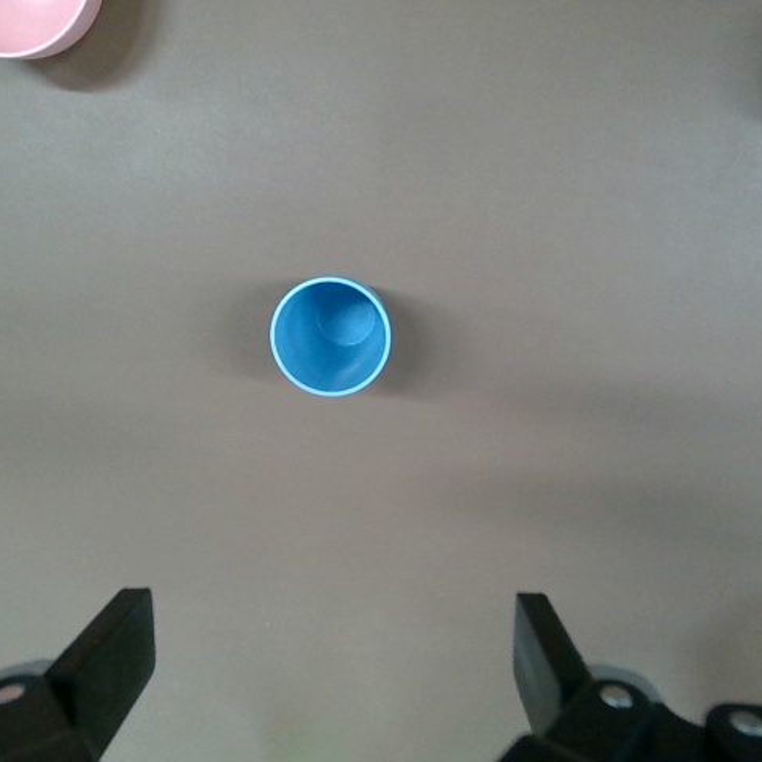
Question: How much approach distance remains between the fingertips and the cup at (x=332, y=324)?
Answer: approx. 0.347 m

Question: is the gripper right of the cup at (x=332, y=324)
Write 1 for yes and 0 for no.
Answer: 1

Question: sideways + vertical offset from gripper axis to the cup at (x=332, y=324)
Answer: 0.025 m left, then 0.068 m up

